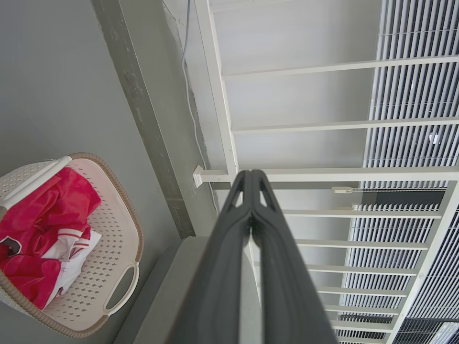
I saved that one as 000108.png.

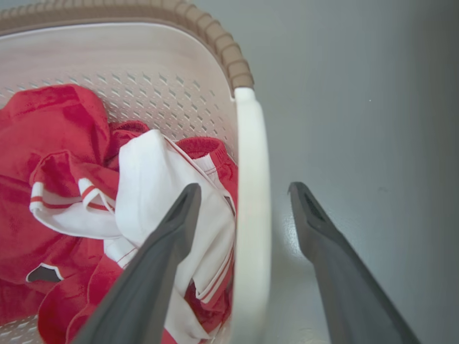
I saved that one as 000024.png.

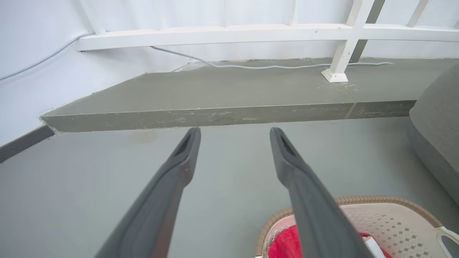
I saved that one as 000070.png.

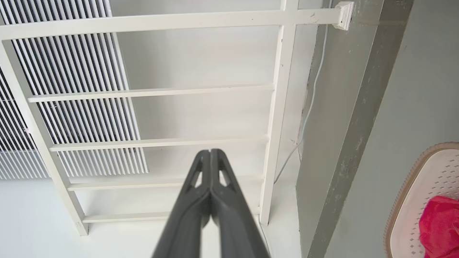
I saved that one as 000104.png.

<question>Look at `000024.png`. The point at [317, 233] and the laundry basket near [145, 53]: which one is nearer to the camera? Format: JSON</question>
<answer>{"result": "point at [317, 233]"}</answer>
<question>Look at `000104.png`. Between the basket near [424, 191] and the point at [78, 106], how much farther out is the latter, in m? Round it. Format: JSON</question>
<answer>{"result_m": 0.35}</answer>
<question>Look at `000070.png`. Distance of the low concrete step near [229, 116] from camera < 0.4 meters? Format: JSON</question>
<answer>{"result": false}</answer>
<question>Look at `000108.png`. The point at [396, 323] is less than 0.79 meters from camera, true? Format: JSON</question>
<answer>{"result": false}</answer>
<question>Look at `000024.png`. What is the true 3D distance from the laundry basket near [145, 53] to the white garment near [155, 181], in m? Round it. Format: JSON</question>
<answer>{"result_m": 0.08}</answer>
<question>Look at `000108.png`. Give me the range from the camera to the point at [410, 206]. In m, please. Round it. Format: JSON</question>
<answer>{"result_m": 0.96}</answer>
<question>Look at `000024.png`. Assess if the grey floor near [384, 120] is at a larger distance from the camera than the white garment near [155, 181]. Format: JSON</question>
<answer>{"result": true}</answer>
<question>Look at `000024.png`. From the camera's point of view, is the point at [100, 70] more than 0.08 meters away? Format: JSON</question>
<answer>{"result": true}</answer>
